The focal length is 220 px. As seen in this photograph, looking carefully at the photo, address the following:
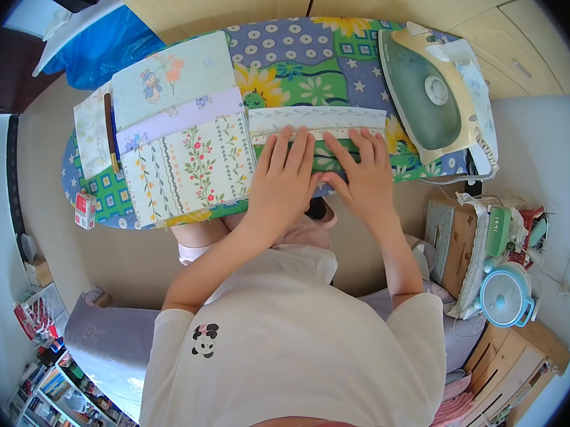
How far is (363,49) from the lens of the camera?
264mm

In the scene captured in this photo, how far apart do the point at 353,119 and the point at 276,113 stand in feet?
0.373

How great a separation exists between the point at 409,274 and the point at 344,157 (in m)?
0.238

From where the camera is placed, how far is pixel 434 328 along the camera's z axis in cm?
21.6

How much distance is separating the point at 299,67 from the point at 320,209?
484 millimetres

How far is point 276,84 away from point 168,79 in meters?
0.165

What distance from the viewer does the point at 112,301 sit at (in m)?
0.875

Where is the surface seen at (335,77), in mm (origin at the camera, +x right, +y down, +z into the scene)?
(77, -204, 275)

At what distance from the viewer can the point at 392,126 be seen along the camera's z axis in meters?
0.299

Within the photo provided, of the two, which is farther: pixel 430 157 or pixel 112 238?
pixel 112 238

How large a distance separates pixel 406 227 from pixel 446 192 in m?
0.345

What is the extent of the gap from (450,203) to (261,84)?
810mm

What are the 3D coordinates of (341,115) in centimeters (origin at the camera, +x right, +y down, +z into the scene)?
(8.2, -14.3, 28.8)

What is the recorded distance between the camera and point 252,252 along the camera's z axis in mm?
290

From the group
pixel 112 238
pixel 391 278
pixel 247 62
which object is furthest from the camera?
pixel 112 238

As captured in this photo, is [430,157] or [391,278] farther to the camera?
[391,278]

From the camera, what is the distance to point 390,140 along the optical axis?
0.303 m

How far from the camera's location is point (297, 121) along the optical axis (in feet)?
0.947

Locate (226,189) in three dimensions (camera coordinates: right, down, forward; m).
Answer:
(-0.082, -0.035, 0.299)

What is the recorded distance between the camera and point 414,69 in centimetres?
22.3

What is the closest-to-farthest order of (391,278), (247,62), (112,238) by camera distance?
1. (247,62)
2. (391,278)
3. (112,238)

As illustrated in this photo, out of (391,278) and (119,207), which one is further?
(391,278)

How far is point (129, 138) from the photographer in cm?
26.0
